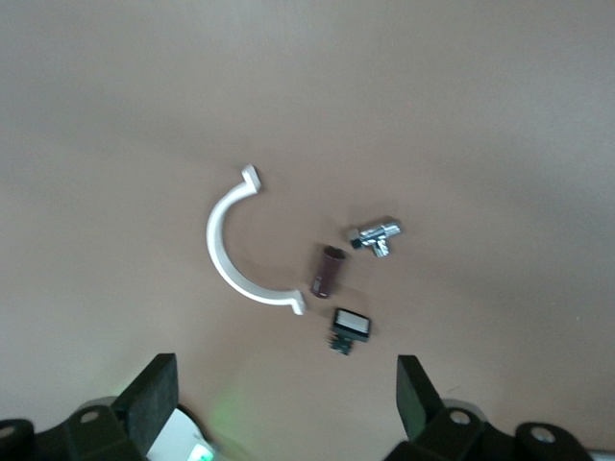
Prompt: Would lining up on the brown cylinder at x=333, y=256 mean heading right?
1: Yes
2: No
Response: 1

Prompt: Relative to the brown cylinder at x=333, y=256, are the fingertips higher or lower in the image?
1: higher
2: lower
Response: 2

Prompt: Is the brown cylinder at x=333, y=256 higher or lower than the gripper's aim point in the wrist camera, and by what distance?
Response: 1.0 centimetres up

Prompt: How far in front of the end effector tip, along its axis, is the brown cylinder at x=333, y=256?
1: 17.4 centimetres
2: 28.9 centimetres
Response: 2

